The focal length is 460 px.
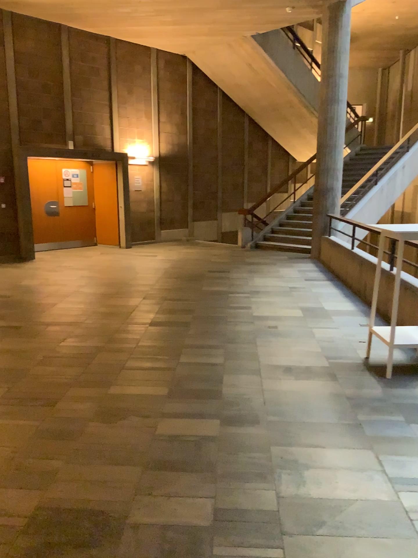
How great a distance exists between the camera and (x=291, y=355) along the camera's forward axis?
164 inches

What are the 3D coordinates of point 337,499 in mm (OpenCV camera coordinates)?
(633, 1105, 2268)

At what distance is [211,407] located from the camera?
3.19 meters

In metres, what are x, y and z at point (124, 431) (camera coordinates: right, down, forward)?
(-0.52, 0.98, 2.88)

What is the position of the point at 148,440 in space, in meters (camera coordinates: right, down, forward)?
(-0.36, 1.00, 2.78)

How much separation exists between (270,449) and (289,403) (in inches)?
24.1

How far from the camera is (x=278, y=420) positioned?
3.02m

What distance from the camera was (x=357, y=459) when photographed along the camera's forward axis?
2590 millimetres

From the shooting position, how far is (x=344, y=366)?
391cm

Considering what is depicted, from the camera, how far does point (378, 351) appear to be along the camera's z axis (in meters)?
4.16

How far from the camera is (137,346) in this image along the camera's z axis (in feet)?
14.3

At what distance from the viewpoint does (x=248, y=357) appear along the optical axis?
4109 mm

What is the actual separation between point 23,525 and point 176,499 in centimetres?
70

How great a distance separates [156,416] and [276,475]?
0.94 m

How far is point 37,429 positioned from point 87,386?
2.16 feet

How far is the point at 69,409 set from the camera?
316cm

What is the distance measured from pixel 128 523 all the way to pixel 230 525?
0.47m
